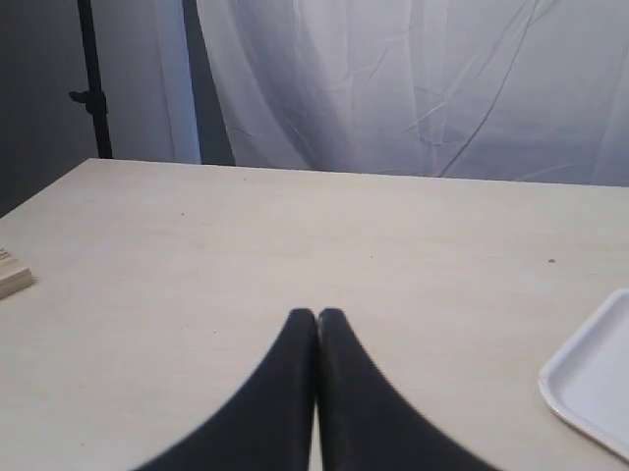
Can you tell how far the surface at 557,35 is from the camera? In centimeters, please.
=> Looks like 66.3 cm.
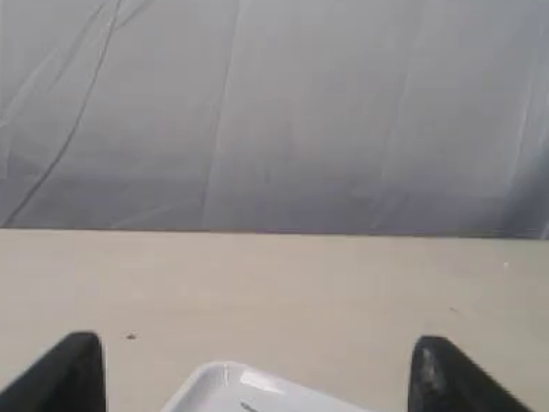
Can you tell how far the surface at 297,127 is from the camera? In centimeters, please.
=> Looks like 85.8 cm.
